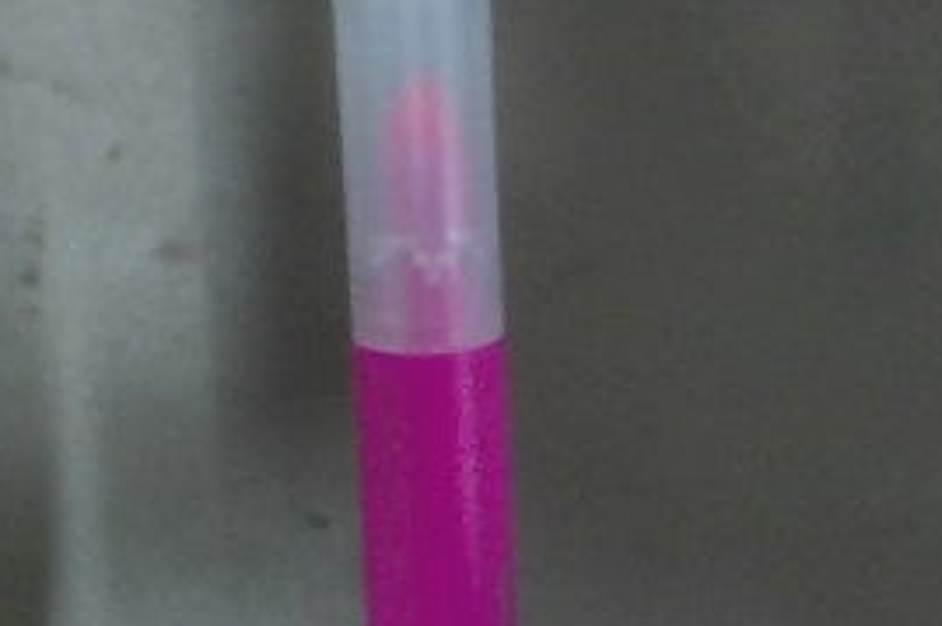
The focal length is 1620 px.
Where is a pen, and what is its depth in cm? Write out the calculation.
Pixel: (414, 36)
Endpoints: (365, 525), (509, 518)
Span in the image = sqrt((509 - 365)^2 + (525 - 518)^2) = 144 px
Actual span: about 1.5 cm
Distance from the camera = focal length * actual span / span in the image = 1620 * 1.5 / 144 = 16.9 cm
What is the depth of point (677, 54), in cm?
15.9
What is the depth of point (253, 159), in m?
0.162
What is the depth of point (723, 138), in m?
0.161
